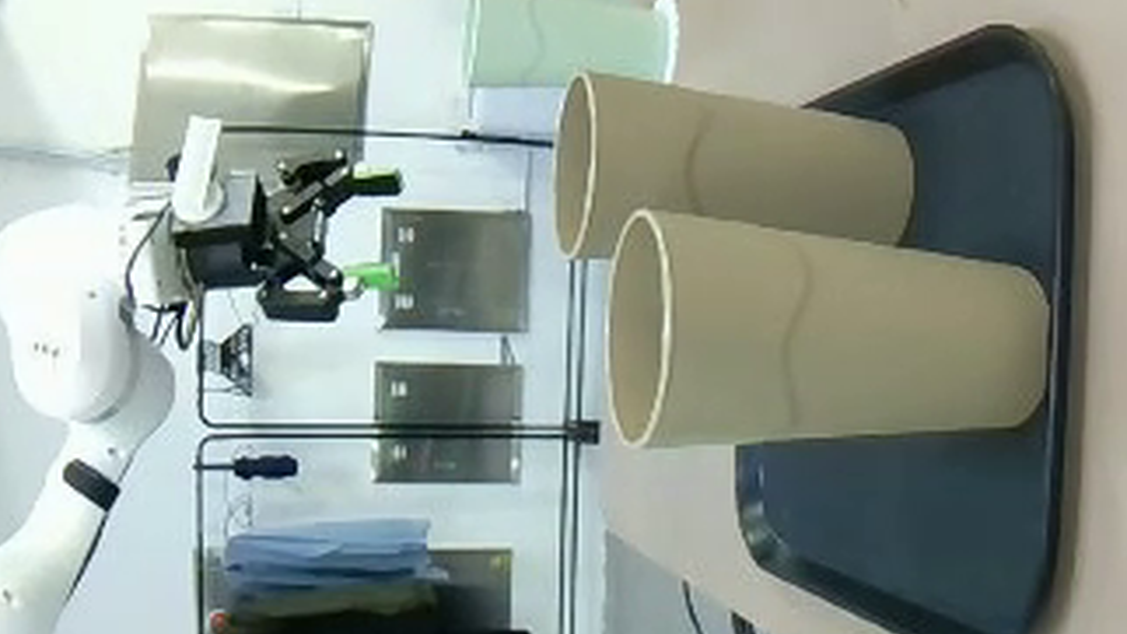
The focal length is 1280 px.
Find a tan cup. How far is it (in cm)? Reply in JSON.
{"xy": [642, 145], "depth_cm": 55.2}
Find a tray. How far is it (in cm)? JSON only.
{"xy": [929, 534], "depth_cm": 57.4}
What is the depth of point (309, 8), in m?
4.19
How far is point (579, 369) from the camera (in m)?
4.47
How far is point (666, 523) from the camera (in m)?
0.97
